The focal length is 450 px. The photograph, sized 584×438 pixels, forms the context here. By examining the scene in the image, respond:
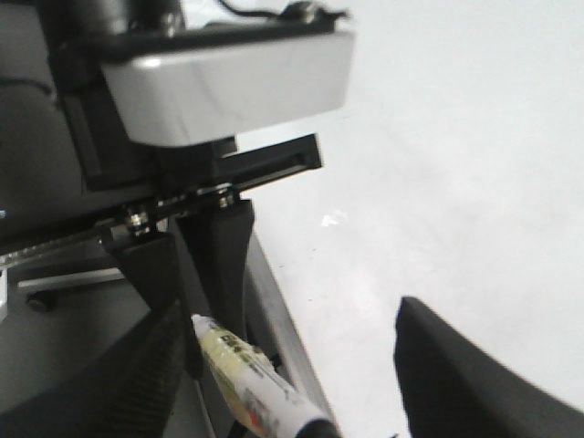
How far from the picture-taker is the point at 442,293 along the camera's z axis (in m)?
0.31

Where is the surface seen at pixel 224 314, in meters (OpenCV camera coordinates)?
(-0.032, 0.047, 0.202)

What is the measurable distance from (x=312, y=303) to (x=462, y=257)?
4.64 inches

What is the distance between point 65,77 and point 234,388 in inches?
4.96

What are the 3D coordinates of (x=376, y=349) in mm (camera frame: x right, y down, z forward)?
(57, 100, 318)

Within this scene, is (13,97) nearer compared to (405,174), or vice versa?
(13,97)

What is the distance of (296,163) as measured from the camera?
0.728ft

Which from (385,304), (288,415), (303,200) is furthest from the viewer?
(303,200)

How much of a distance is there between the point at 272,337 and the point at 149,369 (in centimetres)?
27.6

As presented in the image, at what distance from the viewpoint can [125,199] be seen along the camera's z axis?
178 millimetres

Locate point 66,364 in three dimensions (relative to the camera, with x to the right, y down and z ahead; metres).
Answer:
(-0.585, 0.396, 1.149)

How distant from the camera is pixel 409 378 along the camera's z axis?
104 millimetres

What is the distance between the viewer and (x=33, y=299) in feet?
3.95

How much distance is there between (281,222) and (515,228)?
18.7 cm

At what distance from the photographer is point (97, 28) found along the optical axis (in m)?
0.15

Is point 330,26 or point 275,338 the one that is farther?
point 275,338

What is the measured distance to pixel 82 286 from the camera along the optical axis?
127.4 cm

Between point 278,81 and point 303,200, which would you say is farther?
point 303,200

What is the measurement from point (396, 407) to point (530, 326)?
0.329 feet

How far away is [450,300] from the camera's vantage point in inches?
12.13

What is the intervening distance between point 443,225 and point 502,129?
3.42 inches

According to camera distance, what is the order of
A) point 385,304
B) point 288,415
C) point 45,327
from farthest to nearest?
point 45,327, point 385,304, point 288,415

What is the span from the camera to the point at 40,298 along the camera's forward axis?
47.82 inches
